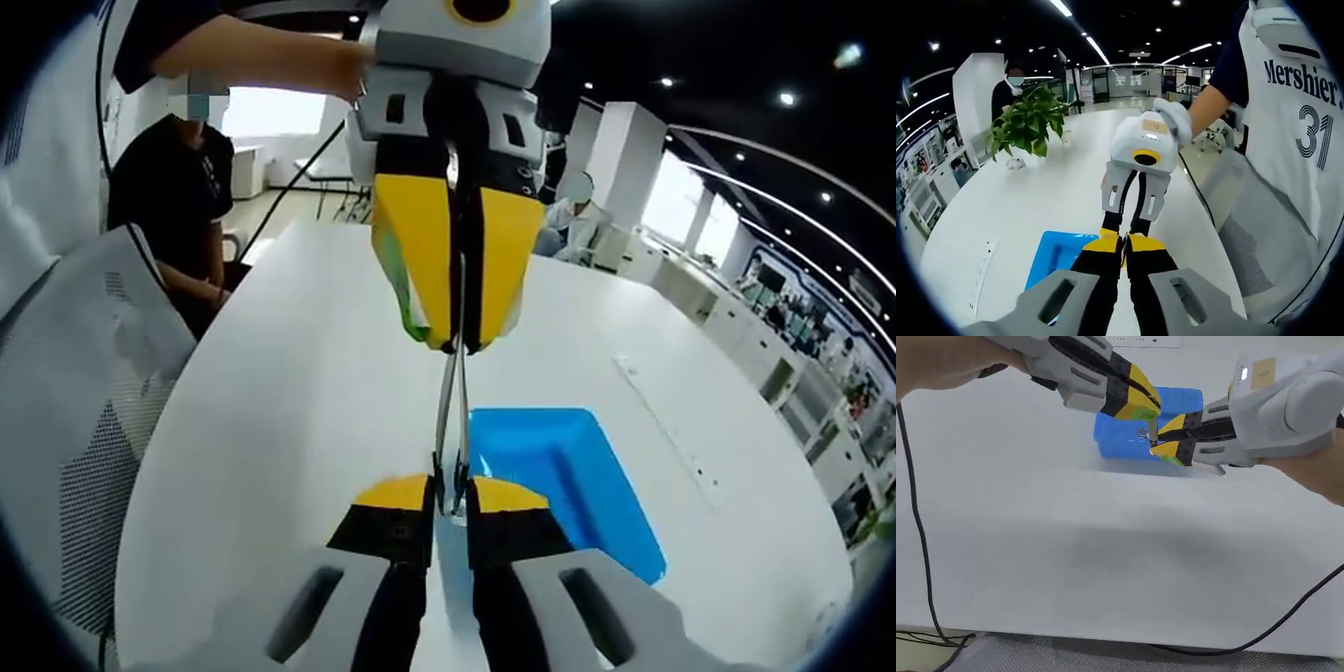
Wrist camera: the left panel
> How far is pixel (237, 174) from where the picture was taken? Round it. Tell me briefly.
Relative to the camera, pixel (237, 174) sits at a depth of 2.9 metres.
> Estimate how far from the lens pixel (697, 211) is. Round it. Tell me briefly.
Measured from the camera, pixel (697, 211) is 3.9 metres away.
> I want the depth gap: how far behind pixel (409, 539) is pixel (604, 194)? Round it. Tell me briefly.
Behind pixel (409, 539), at a greater camera distance, sits pixel (604, 194), by 3.4 metres.
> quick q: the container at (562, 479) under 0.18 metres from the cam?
No.
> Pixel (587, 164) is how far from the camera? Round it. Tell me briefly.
Measured from the camera, pixel (587, 164) is 3.8 metres away.
